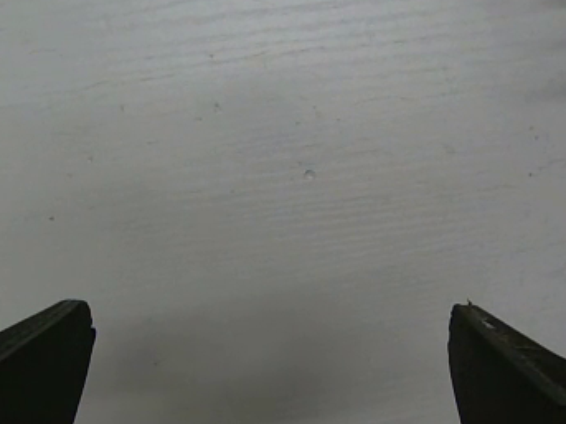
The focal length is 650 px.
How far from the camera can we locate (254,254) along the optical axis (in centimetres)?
25.0

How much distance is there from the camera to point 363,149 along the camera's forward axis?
0.803 feet

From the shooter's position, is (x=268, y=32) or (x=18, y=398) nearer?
(x=18, y=398)

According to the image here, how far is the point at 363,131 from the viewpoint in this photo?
0.800 feet

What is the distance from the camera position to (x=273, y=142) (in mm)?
243

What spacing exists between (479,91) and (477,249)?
61 millimetres

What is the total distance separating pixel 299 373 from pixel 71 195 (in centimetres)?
11.2

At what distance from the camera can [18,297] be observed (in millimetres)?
249

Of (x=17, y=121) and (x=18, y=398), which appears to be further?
(x=17, y=121)

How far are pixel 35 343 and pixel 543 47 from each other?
0.677ft

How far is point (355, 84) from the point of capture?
9.49 inches

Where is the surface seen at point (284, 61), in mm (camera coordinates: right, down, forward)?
(1, -54, 239)

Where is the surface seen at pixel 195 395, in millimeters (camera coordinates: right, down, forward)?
(-35, 74, 258)

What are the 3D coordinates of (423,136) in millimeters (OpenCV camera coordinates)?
(53, -28, 245)

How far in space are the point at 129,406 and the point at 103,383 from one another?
1.4 centimetres

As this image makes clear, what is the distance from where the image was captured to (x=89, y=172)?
24.3 centimetres

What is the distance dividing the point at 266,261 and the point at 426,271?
6.3cm

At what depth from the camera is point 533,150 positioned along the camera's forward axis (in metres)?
0.25

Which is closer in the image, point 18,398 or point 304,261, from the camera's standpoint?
point 18,398

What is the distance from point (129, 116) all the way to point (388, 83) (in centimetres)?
9.6

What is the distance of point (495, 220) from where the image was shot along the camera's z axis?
251 millimetres
